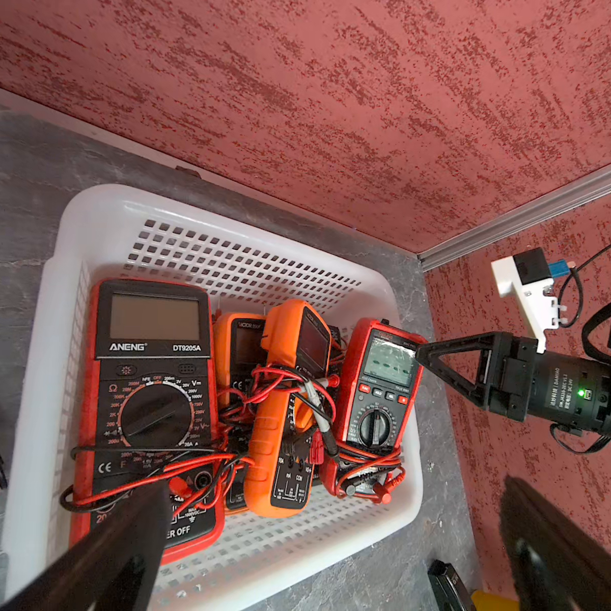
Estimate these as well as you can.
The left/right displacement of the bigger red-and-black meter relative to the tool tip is 5.0 in left.
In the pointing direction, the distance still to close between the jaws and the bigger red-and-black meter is 4.9 in.
